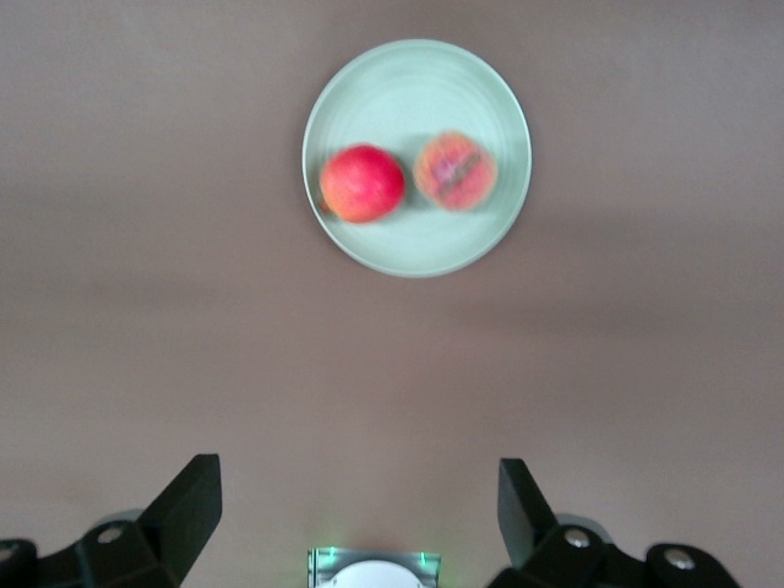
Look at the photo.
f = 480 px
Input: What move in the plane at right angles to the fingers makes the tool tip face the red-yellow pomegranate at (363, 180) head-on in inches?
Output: Along its own axes, the gripper should go toward the red-yellow pomegranate at (363, 180) by 0.6 inches left and 5.2 inches up.
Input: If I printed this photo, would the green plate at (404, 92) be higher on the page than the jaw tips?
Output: Yes.
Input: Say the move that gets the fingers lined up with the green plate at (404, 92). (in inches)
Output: In the wrist camera view, aligning the jaws with the green plate at (404, 92) takes a move of 0.9 inches right and 8.8 inches up.
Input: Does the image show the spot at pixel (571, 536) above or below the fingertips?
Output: The spot at pixel (571, 536) appears below the fingertips in the image.
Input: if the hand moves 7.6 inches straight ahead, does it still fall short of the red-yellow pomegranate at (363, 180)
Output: Yes
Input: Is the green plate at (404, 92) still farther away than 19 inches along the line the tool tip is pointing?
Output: No
